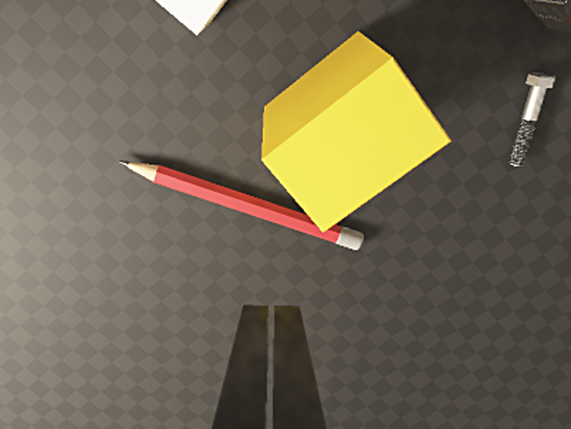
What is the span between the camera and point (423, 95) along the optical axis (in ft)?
1.028

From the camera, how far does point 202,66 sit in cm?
30.4

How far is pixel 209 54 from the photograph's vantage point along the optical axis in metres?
0.302

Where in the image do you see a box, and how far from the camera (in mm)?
(347,131), 223 mm

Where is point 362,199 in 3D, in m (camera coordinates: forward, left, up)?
(0.234, -0.031, 0.006)

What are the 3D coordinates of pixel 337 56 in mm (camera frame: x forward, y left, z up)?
(285, -25, 77)

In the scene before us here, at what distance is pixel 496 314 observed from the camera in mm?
368

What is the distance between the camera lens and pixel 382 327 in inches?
14.57

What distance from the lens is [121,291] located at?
35.6cm

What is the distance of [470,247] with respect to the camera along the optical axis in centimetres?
34.9

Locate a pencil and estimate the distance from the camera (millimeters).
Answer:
(246, 203), 324 millimeters

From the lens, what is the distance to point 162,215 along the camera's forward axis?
0.337m

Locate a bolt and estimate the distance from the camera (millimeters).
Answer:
(530, 115), 309 millimeters
